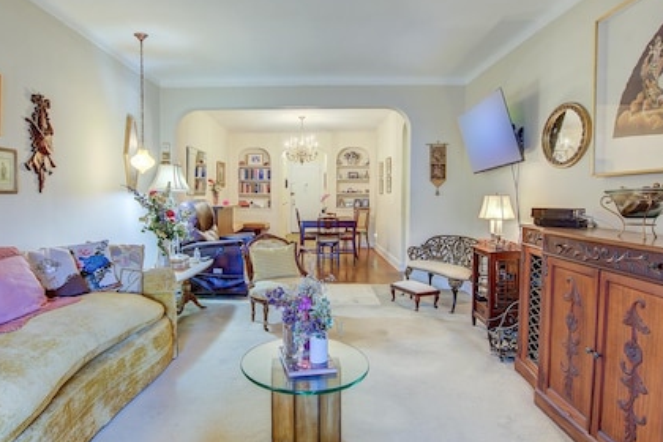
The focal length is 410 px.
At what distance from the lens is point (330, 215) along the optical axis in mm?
8280

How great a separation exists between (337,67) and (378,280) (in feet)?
9.44

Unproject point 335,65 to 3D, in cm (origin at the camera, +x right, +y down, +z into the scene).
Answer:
(2, -173, 453)

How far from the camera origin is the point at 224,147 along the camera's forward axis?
909 cm

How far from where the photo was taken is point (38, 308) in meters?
2.22

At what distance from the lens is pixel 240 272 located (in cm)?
459

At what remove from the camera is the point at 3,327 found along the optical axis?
1918 mm

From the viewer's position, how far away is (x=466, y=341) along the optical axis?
3.54 metres

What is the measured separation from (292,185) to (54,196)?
21.7 ft

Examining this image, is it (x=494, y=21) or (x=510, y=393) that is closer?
(x=510, y=393)

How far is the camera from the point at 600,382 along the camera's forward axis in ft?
6.76

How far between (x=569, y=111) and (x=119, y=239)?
13.9 feet

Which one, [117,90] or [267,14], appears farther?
[117,90]

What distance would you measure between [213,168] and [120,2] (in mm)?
5190

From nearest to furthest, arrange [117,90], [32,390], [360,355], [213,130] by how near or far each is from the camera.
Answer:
[32,390], [360,355], [117,90], [213,130]

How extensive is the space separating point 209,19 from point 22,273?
7.76 ft

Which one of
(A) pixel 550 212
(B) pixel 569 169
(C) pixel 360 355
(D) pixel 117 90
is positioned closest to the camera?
(C) pixel 360 355

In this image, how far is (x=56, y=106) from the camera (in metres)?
3.11

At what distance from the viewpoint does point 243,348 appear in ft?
10.6

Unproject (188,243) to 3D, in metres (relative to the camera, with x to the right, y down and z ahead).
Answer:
(-1.63, 0.26, 4.49)

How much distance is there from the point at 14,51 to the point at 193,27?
53.6 inches

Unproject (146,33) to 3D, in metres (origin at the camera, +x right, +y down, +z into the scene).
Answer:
(-1.69, -1.69, 3.53)
